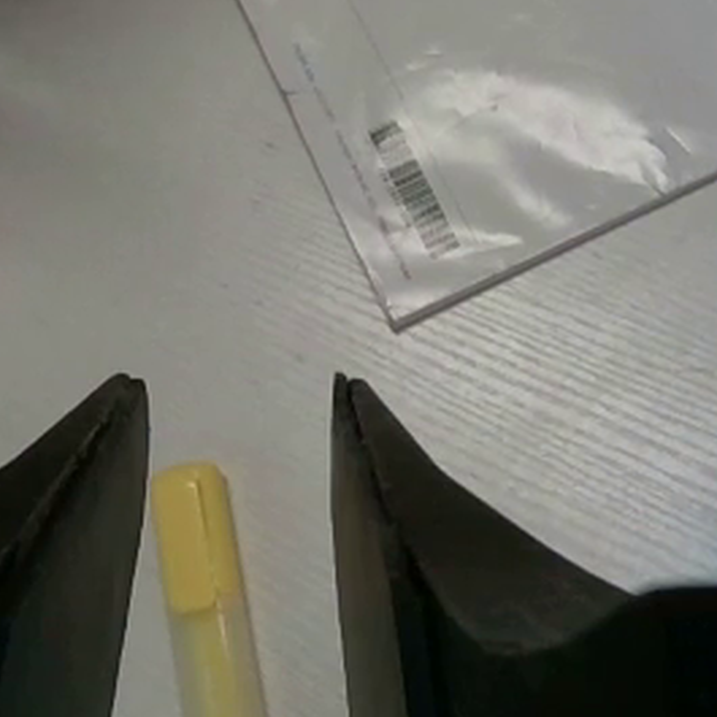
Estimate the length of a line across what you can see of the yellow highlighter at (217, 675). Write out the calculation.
Real span ~ 2.3 cm
Edge pixels: (179, 682), (257, 669)
Span in the image = sqrt((257 - 179)**2 + (682 - 669)**2) = 79 px
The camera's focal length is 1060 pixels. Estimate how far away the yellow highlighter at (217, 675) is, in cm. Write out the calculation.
Distance = focal length * real span / span in the image = 1060 * 2.3 / 79 = 30.9 cm
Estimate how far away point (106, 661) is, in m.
0.117
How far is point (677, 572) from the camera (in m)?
0.294
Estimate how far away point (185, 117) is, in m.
0.382
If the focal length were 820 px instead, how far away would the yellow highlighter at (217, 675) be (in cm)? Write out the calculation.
Distance = focal length * real span / span in the image = 820 * 2.3 / 79 = 23.9 cm
